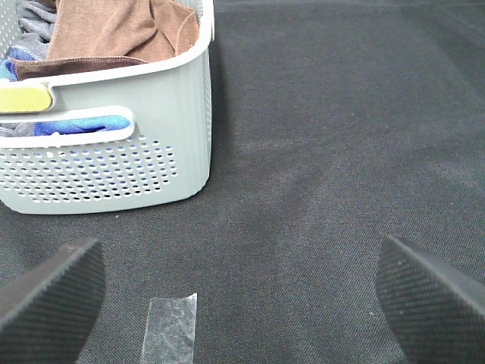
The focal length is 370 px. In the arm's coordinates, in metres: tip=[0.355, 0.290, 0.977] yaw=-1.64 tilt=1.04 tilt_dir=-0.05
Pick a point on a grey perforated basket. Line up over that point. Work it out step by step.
Grey perforated basket: pixel (114, 167)
Spot straight below the gripper: below the picture
Error right in the picture ≈ -0.120 m
Error up in the picture ≈ 0.167 m
Picture right, in the arm's axes = (cos(yaw), sin(yaw)) = (cos(-1.64), sin(-1.64)) = (-0.069, -0.998)
Picture up, in the arm's axes = (-sin(yaw), cos(yaw)) = (0.998, -0.069)
Move = error right × picture right + error up × picture up = -0.120 × (-0.069, -0.998) + 0.167 × (0.998, -0.069) = (0.175, 0.108) m
Goal = tip + move = (0.355, 0.290) + (0.175, 0.108) = (0.530, 0.398) m
Length of the move = √(0.175² + 0.108²) = 0.206 m
Already lined up (within 0.02 m)? 0.206 ≥ 0.02, so no
